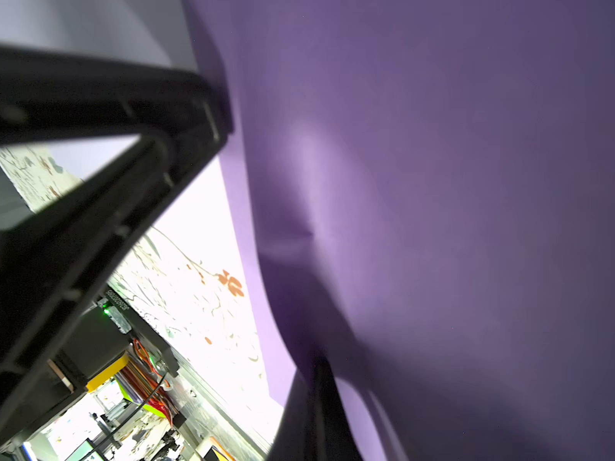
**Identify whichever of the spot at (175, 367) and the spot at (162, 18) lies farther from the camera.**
spot at (175, 367)

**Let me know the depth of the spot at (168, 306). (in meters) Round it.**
0.21

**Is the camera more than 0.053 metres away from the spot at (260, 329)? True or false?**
True.

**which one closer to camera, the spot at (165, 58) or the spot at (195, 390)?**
spot at (165, 58)

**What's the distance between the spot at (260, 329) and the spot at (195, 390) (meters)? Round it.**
0.27

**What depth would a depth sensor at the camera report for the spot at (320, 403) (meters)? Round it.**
0.07

